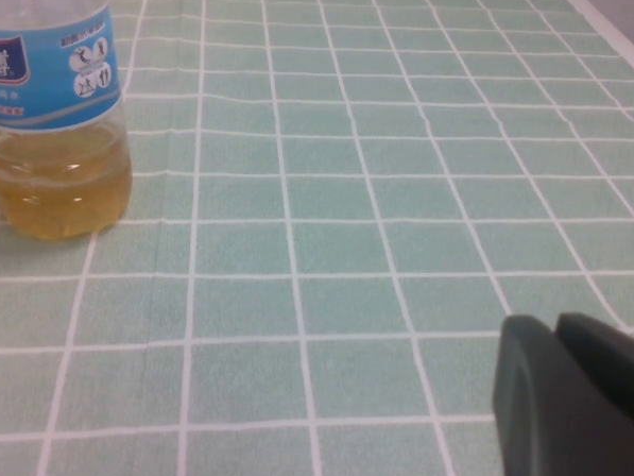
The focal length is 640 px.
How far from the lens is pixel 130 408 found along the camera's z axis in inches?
7.96

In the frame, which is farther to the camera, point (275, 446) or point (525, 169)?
point (525, 169)

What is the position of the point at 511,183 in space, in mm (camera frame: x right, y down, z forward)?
(94, -26, 314)

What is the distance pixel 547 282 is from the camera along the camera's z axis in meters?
0.26

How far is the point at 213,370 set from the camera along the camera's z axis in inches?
8.49

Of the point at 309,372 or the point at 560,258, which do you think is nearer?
the point at 309,372

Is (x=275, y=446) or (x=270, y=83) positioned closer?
(x=275, y=446)

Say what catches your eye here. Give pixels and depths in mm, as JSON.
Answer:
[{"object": "yellow bottle", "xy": [51, 106], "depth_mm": 224}]

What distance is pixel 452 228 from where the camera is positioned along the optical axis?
0.930ft

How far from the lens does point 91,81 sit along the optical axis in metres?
0.23

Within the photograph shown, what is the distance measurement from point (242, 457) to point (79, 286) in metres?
0.10

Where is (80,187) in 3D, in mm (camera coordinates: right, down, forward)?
(-90, -19, 246)

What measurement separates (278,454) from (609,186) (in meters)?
0.22

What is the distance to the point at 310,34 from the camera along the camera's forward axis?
43.0 centimetres

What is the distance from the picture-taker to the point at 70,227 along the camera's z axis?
253 mm

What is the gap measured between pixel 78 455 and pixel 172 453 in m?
0.03

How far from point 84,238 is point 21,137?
4.8 cm

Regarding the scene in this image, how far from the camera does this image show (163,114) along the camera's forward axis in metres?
0.34
